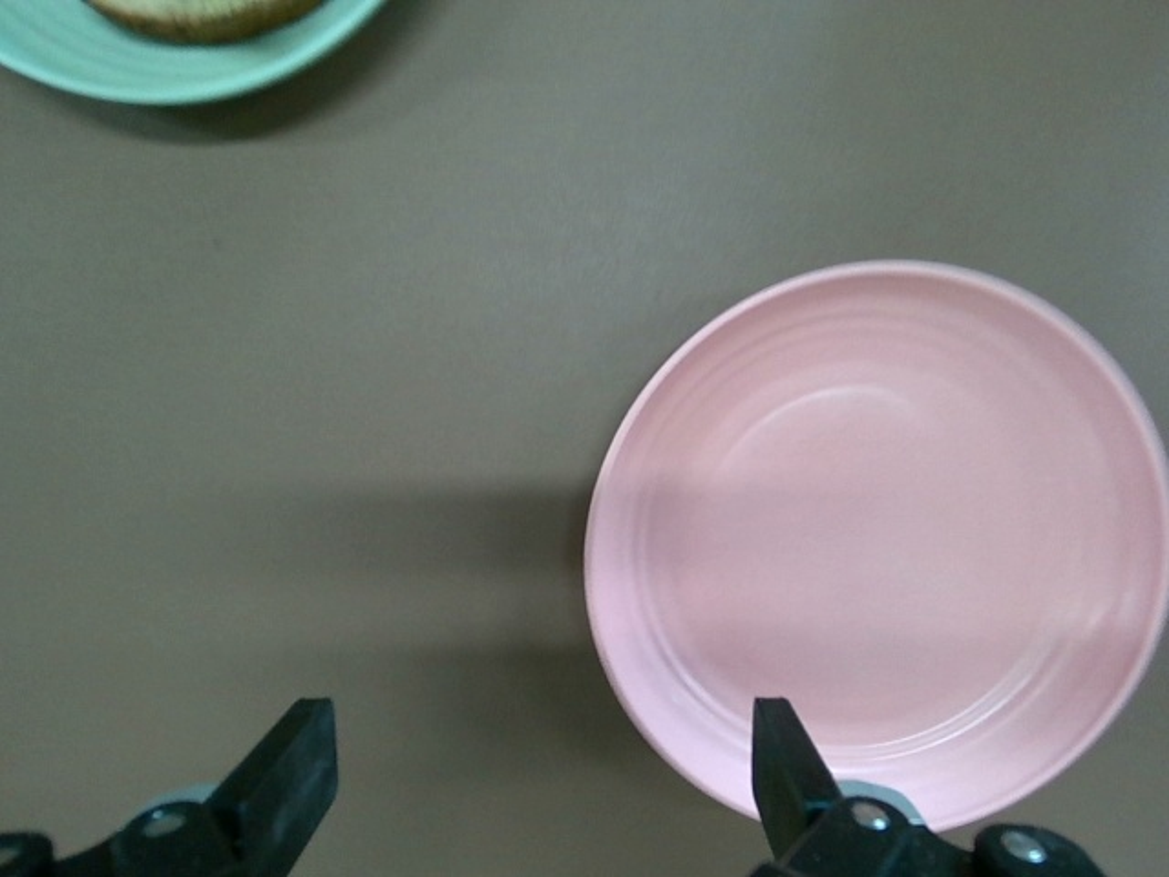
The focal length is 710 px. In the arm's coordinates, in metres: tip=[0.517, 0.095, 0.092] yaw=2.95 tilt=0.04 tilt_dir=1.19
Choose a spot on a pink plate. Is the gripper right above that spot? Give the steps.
Pink plate: at (879, 501)
Spot straight below the gripper: (564, 581)
Error right in the image ~ 0.116 m
Error up in the image ~ 0.028 m
Image right, in the arm's axes = (cos(yaw), sin(yaw)) = (cos(2.95), sin(2.95)) = (-0.982, 0.190)
Image up, in the arm's axes = (-sin(yaw), cos(yaw)) = (-0.190, -0.982)
Move = error right * image right + error up * image up = 0.116 * (-0.982, 0.190) + 0.028 * (-0.190, -0.982) = (-0.119, -0.005) m
Goal = tip + move = (0.517, 0.095) + (-0.119, -0.005) = (0.398, 0.090) m
Length of the move = sqrt((-0.119)**2 + (-0.005)**2) = 0.119 m
Lined up (within 0.02 m)? 0.119 >= 0.02, so no
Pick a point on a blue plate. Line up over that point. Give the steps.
Blue plate: at (55, 41)
Spot straight below the gripper: (564, 581)
Error right in the image ~ -0.161 m
Error up in the image ~ 0.187 m
Image right, in the arm's axes = (cos(yaw), sin(yaw)) = (cos(2.95), sin(2.95)) = (-0.982, 0.190)
Image up, in the arm's axes = (-sin(yaw), cos(yaw)) = (-0.190, -0.982)
Move = error right * image right + error up * image up = -0.161 * (-0.982, 0.190) + 0.187 * (-0.190, -0.982) = (0.123, -0.214) m
Goal = tip + move = (0.517, 0.095) + (0.123, -0.214) = (0.640, -0.119) m
Length of the move = sqrt(0.123**2 + (-0.214)**2) = 0.247 m
Lined up before the move (within 0.02 m)? 0.247 >= 0.02, so no
